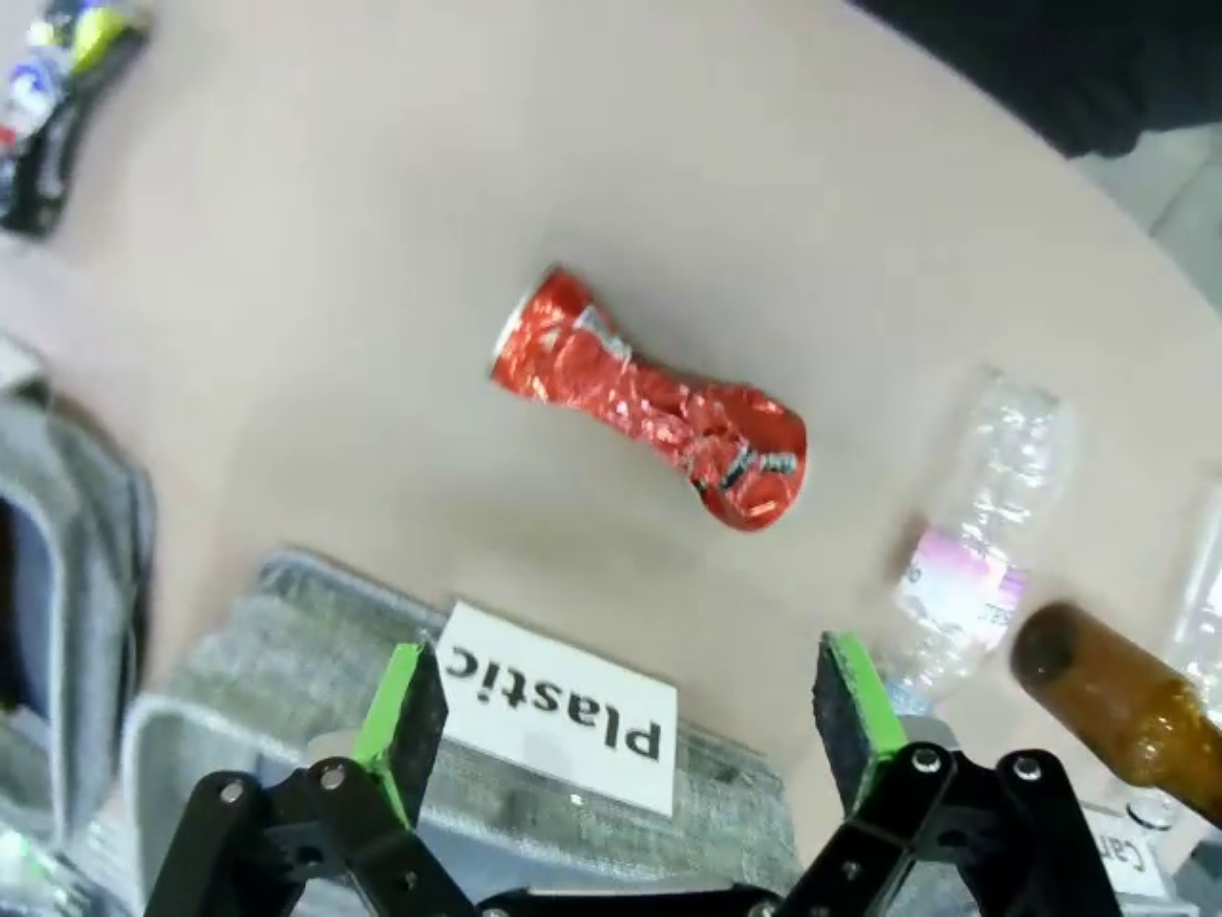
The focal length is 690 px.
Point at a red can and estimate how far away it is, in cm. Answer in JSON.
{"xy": [650, 405], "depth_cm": 24.4}
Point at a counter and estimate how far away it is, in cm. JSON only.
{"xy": [323, 230], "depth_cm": 27.1}
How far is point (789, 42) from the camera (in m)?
0.26
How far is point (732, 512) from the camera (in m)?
0.26
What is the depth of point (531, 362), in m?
0.24
